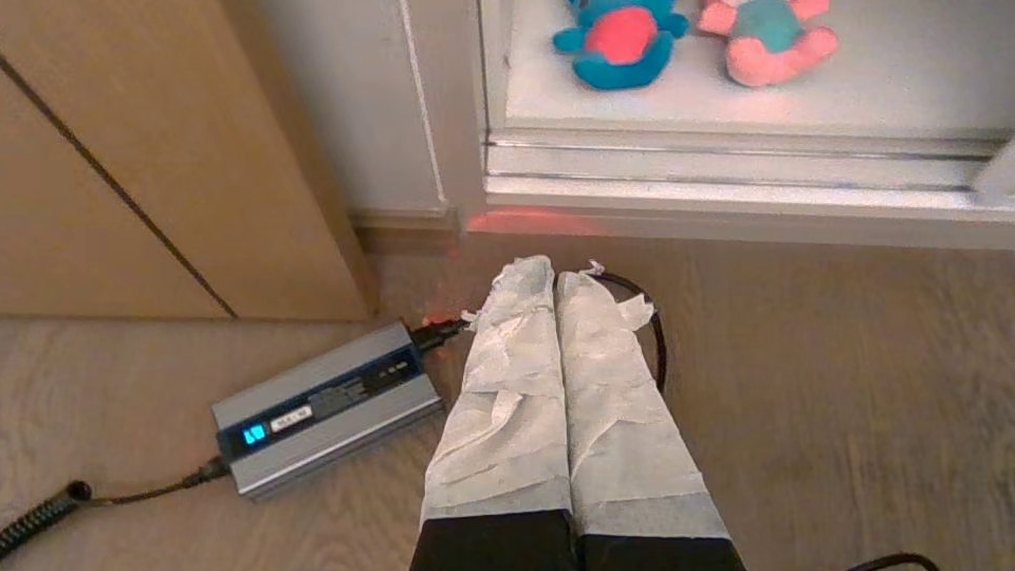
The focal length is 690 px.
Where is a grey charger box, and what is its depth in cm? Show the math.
Position in the image: (355, 392)
Endpoints: (223, 456), (423, 365)
Size in the image = sqrt((423 - 223)^2 + (456 - 365)^2) = 220 px
Real size ≈ 22.2 cm
Depth = focal length * real size / size in the image = 690 * 22.2 / 220 = 69.6 cm
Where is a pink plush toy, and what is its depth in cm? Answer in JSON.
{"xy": [759, 6], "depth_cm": 78.4}
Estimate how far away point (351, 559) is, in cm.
70.2
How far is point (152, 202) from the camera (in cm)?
58.2
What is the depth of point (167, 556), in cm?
71.6
